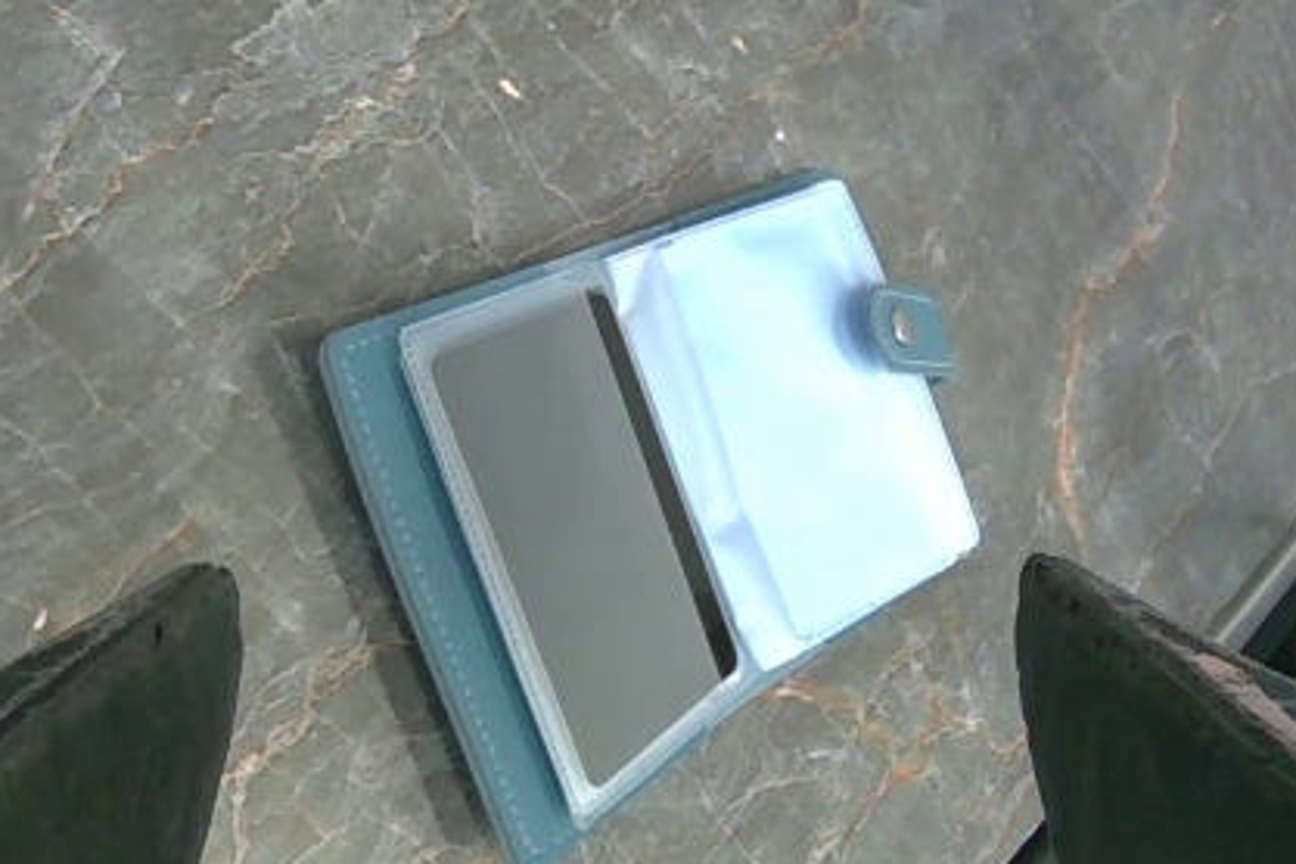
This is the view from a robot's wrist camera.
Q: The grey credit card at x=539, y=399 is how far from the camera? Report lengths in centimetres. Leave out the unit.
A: 26.1
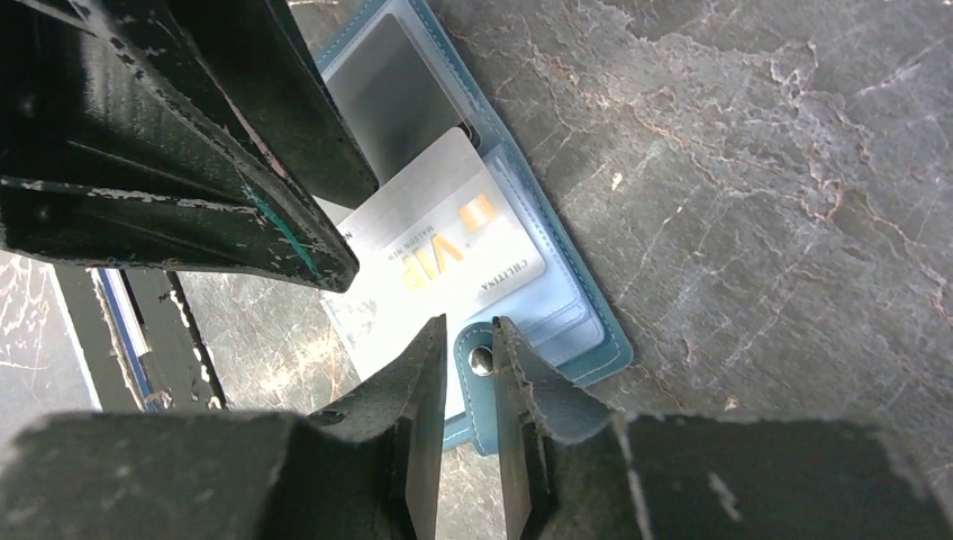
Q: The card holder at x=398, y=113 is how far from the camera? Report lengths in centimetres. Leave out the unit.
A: 18.6
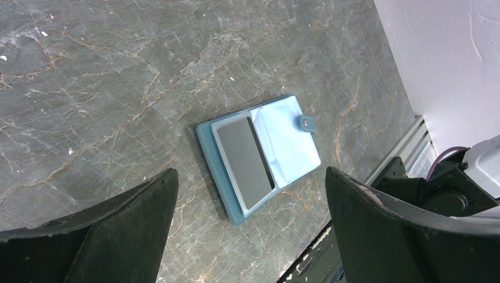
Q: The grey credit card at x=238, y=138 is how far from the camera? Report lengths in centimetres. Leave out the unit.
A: 26.4
